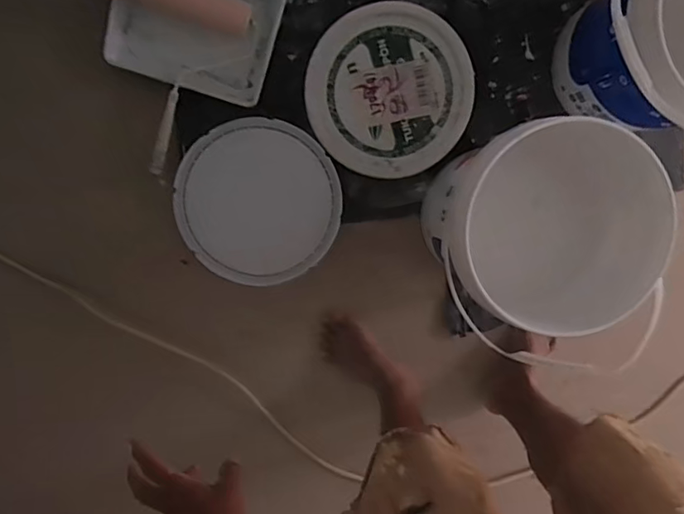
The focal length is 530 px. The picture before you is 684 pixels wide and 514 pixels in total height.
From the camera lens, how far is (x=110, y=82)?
971mm

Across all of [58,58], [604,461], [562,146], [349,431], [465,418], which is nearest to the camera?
[604,461]

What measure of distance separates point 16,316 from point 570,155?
34.38 inches

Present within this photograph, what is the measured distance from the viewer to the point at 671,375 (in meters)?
1.113

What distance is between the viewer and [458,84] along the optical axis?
0.940m

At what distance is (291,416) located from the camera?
1.078 m

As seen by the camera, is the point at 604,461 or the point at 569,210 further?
the point at 569,210

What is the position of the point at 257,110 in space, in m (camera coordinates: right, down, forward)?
(-0.150, -0.260, 0.938)

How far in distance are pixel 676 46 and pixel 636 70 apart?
338 millimetres

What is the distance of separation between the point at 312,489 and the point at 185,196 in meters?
0.621

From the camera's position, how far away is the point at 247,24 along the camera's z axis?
903 mm

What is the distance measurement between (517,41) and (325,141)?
1.328 ft

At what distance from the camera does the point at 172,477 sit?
48.8cm

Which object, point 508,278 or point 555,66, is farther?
point 555,66

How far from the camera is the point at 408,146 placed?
38.15 inches

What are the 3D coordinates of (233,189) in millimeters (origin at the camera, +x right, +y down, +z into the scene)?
(-197, -123, 960)

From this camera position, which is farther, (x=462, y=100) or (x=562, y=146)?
(x=462, y=100)

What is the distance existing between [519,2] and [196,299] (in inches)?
32.10

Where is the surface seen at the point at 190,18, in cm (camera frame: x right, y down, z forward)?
(-26.5, -41.5, 91.7)

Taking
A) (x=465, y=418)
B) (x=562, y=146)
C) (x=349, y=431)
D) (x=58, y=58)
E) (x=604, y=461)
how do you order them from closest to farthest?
1. (x=604, y=461)
2. (x=562, y=146)
3. (x=58, y=58)
4. (x=465, y=418)
5. (x=349, y=431)

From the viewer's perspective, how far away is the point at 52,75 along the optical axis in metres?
0.908

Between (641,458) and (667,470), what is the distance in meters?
0.024

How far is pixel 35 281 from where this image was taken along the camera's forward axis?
3.048ft
